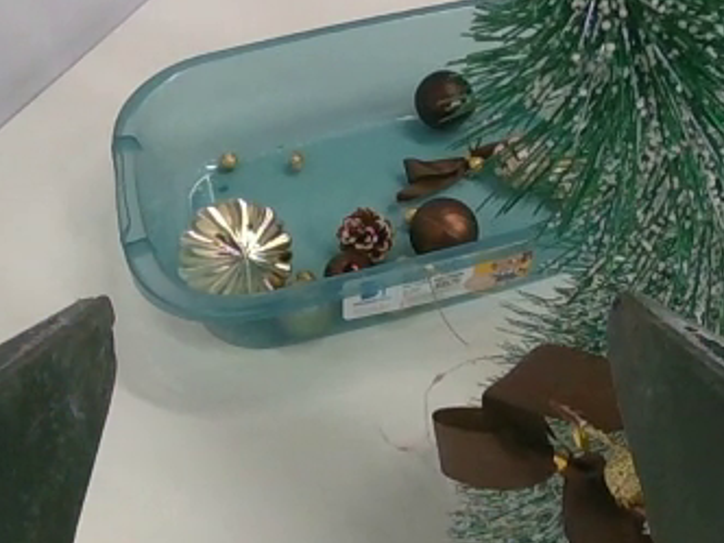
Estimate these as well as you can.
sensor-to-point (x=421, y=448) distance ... 0.521 metres.
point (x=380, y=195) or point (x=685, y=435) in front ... Point (x=685, y=435).
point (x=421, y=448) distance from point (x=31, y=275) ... 0.316 metres.
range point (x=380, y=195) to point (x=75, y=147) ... 0.268 metres.
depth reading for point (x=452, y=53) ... 0.683 metres.
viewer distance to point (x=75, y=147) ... 0.715 metres.
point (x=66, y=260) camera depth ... 0.636 metres.
